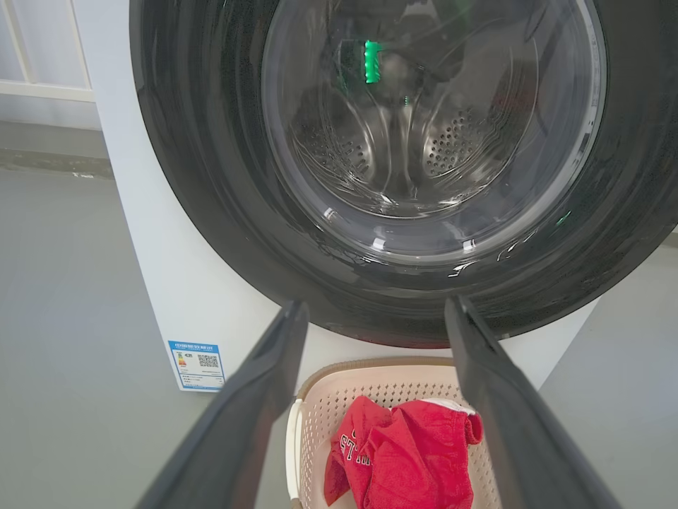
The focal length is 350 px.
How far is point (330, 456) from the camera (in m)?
0.43
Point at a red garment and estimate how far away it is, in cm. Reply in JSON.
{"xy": [398, 460], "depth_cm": 37.6}
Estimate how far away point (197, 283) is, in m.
0.39
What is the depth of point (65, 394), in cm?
48.5
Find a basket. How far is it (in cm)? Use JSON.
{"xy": [405, 379], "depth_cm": 48.8}
